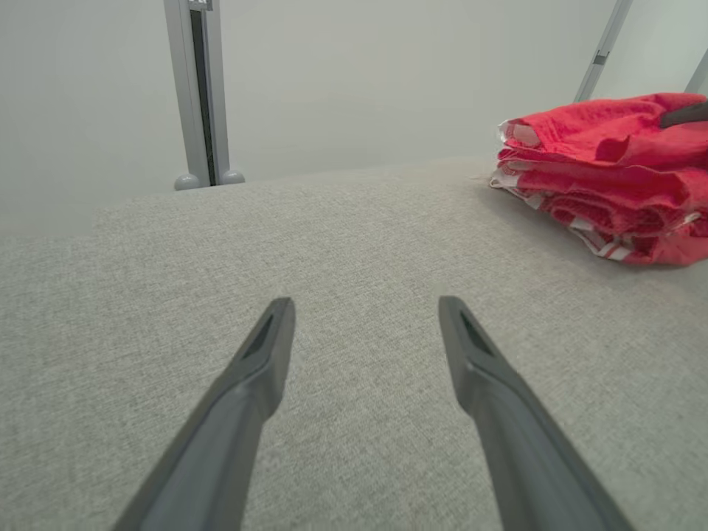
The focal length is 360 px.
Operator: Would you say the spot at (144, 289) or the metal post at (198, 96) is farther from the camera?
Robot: That would be the metal post at (198, 96).
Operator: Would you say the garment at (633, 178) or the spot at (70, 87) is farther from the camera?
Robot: That would be the spot at (70, 87).
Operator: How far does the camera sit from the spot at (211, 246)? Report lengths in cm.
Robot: 23.3 cm.
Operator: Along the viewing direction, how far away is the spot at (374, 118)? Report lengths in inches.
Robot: Somewhere near 28.7 in.
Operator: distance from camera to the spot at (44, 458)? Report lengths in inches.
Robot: It's about 4.7 in away.
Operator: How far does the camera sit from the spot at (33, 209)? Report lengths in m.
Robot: Roughly 0.520 m.
